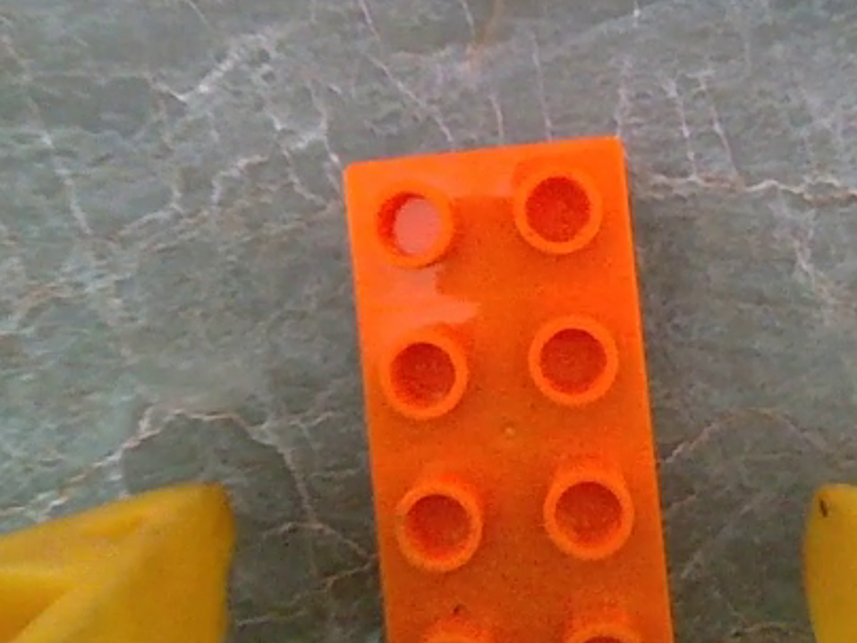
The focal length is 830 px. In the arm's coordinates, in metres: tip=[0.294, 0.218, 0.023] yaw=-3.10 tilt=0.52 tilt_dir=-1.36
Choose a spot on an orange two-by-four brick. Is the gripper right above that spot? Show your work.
Orange two-by-four brick: at (510, 433)
Going straight down, the gripper lands at: (520, 525)
Gap right in the image ≈ -0.001 m
Gap up in the image ≈ 0.011 m
Image right, in the arm's axes = (cos(yaw), sin(yaw)) = (cos(-3.10), sin(-3.10)) = (-0.999, -0.042)
Image up, in the arm's axes = (-sin(yaw), cos(yaw)) = (0.042, -0.999)
Move = gap right * image right + gap up * image up = -0.001 * (-0.999, -0.042) + 0.011 * (0.042, -0.999) = (0.001, -0.011) m
New position = tip + move = (0.294, 0.218) + (0.001, -0.011) = (0.295, 0.207) m
Distance to move = sqrt(0.001^2 + (-0.011)^2) = 0.011 m
Lined up (within 0.02 m)? 0.011 < 0.02, so yes
